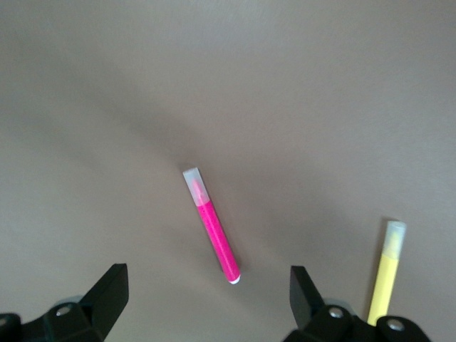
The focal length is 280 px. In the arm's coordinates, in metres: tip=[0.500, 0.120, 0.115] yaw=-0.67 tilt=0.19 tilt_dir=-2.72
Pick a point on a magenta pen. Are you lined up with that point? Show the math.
Magenta pen: at (211, 226)
Spot straight below the gripper: (227, 200)
Error right in the image ≈ -0.014 m
Error up in the image ≈ -0.023 m
Image right, in the arm's axes = (cos(yaw), sin(yaw)) = (cos(-0.67), sin(-0.67)) = (0.784, -0.621)
Image up, in the arm's axes = (-sin(yaw), cos(yaw)) = (0.621, 0.784)
Move = error right × image right + error up × image up = -0.014 × (0.784, -0.621) + (-0.023) × (0.621, 0.784) = (-0.025, -0.009) m
New position = tip + move = (0.500, 0.120) + (-0.025, -0.009) = (0.475, 0.111) m
Length of the move = √((-0.025)² + (-0.009)²) = 0.027 m
Lined up (within 0.02 m)? 0.027 ≥ 0.02, so no
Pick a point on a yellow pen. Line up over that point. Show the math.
Yellow pen: at (385, 278)
Spot straight below the gripper: (227, 200)
Error right in the image ≈ 0.158 m
Error up in the image ≈ -0.077 m
Image right, in the arm's axes = (cos(yaw), sin(yaw)) = (cos(-0.67), sin(-0.67)) = (0.784, -0.621)
Image up, in the arm's axes = (-sin(yaw), cos(yaw)) = (0.621, 0.784)
Move = error right × image right + error up × image up = 0.158 × (0.784, -0.621) + (-0.077) × (0.621, 0.784) = (0.076, -0.158) m
New position = tip + move = (0.500, 0.120) + (0.076, -0.158) = (0.576, -0.038) m
Length of the move = √(0.076² + (-0.158)²) = 0.175 m
Lined up already (within 0.02 m)? 0.175 ≥ 0.02, so no
